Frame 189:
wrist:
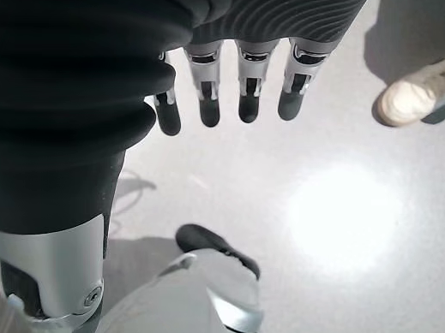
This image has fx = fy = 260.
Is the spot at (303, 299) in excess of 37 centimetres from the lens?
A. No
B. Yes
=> B.
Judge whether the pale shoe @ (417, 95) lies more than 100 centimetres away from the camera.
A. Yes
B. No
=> B.
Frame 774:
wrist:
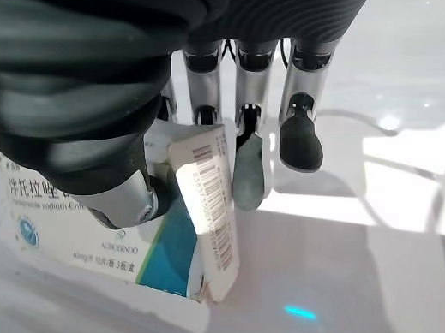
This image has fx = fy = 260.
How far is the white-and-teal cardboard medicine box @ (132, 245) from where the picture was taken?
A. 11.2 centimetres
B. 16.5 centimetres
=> A.
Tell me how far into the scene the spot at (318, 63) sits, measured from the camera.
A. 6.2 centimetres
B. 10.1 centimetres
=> B.
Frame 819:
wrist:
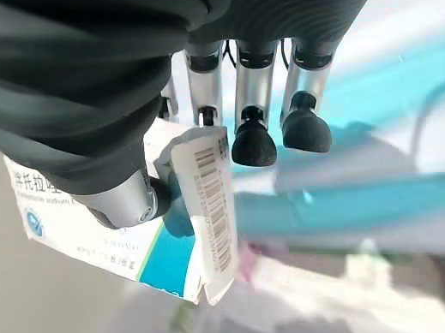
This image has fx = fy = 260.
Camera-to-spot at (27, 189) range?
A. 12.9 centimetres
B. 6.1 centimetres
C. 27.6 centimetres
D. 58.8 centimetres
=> A.
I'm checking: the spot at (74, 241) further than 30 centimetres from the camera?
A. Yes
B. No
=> B.
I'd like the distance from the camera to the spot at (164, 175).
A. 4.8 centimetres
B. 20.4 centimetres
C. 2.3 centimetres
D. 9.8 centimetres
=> D.
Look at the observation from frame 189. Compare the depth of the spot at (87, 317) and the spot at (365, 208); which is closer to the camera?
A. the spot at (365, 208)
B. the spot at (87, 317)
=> B.
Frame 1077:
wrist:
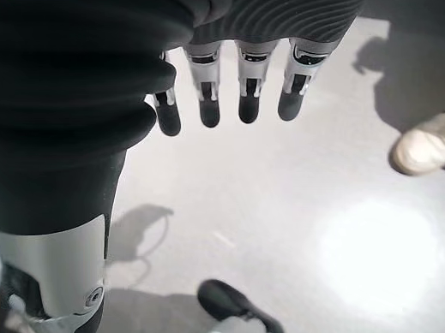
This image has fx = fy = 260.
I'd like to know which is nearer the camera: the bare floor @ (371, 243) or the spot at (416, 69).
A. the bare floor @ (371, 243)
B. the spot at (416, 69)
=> A.
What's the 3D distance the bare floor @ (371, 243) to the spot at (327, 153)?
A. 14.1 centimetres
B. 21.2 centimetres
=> B.
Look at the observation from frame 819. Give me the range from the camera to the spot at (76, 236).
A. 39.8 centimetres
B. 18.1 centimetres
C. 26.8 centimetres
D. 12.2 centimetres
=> D.
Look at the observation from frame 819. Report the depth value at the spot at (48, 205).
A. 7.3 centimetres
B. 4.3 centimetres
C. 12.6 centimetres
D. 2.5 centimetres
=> C.
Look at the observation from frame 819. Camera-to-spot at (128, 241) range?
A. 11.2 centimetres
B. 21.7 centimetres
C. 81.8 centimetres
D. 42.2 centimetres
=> A.
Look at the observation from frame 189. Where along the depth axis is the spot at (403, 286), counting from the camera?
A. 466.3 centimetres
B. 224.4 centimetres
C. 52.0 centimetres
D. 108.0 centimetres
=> C.
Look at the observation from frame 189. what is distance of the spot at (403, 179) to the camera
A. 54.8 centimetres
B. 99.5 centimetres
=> A.
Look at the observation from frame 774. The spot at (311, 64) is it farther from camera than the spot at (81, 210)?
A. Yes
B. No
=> B.
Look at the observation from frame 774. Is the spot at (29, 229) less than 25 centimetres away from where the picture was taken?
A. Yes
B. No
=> A.
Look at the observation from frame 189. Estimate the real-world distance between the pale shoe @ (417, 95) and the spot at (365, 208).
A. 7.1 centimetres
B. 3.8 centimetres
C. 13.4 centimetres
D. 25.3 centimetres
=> D.
